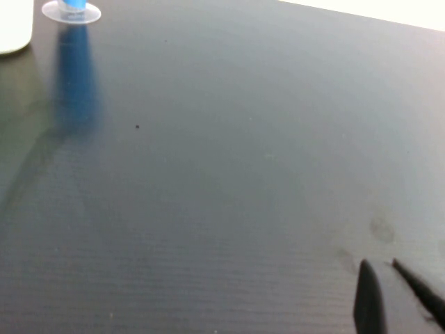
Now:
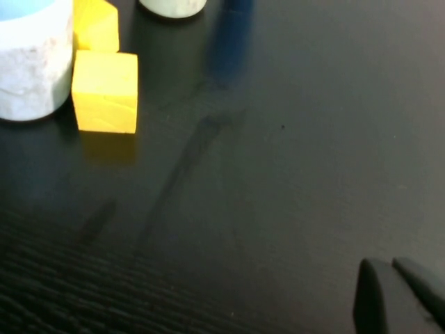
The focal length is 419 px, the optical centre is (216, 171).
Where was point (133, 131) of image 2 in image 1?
out of view
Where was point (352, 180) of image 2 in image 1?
[220, 159]
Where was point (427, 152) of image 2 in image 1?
[284, 126]
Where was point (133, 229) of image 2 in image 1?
out of view
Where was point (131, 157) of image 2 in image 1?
out of view
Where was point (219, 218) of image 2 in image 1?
[77, 220]
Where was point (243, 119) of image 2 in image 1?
[91, 126]
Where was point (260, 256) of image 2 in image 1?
[135, 246]
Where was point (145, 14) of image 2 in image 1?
out of view
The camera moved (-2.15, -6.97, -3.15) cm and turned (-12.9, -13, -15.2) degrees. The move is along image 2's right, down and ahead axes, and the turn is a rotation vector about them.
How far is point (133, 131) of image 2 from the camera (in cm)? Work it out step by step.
In image 1: out of view, so can't triangulate
Depth by eye ≈ 28.8 cm
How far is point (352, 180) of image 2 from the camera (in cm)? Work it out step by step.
In image 1: (220, 159)
Lens distortion: small
Without the rotation = (220, 159) rotated by (12.9, 13, 15.2) degrees = (334, 76)
Shift in y = 76 − 180 = -104 px
Pixels from centre = 76 − 171 = -95 px
Depth = (focal length × move down − pixels from centre × move ahead) ÷ shift = (419 × (-6.97) − (-95) × (-3.15)) ÷ (-104) = (-2920.43 − 299.25) ÷ (-104) = -3219.68 ÷ (-104) = 31.0 cm
